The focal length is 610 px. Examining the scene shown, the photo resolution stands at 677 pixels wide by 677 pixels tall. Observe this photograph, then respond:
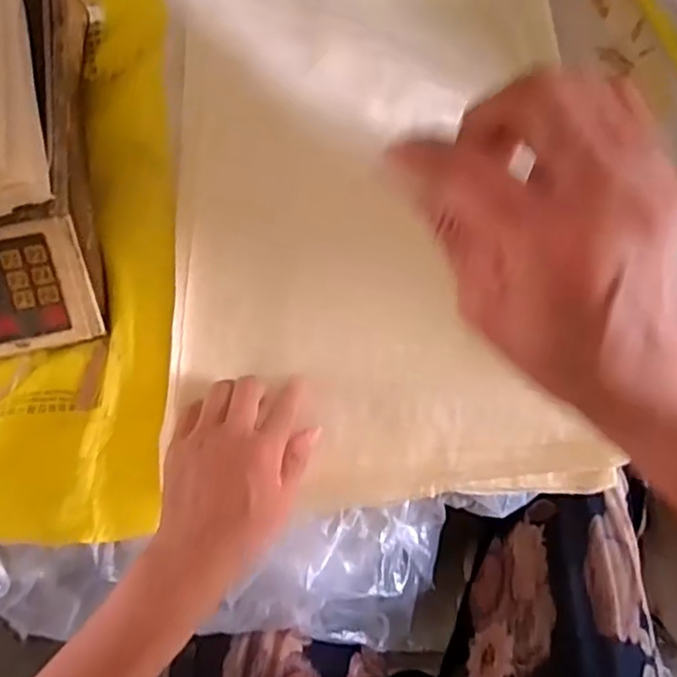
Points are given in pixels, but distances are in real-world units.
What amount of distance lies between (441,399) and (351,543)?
12.5cm

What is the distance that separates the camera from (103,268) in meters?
0.488

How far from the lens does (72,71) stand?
49.0 centimetres

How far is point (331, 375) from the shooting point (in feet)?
1.551

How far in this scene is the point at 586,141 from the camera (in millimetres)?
161

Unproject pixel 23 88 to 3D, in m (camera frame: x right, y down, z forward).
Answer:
(-0.216, -0.172, 0.404)

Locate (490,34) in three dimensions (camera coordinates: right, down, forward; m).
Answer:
(0.144, -0.287, 0.537)

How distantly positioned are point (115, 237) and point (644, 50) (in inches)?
20.57

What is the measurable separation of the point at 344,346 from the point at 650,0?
18.64 inches

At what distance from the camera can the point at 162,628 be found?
0.366 m

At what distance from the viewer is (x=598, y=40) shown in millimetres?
574

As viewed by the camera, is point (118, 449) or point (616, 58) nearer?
point (118, 449)

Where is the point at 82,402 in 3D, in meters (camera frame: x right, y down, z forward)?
(-0.191, 0.044, 0.478)

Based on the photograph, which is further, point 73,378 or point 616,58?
point 616,58

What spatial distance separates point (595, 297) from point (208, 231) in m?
0.377

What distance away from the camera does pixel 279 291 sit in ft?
1.595

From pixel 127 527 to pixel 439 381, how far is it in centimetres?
24.2

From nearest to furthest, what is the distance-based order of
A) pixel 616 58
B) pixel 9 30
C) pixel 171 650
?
1. pixel 171 650
2. pixel 9 30
3. pixel 616 58

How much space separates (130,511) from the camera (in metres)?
0.461

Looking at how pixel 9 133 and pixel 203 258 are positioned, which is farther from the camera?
pixel 203 258

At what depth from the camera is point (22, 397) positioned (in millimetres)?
471

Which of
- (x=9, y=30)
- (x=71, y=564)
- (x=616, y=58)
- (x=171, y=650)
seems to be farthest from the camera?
(x=616, y=58)

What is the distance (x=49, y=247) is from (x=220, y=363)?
150 mm
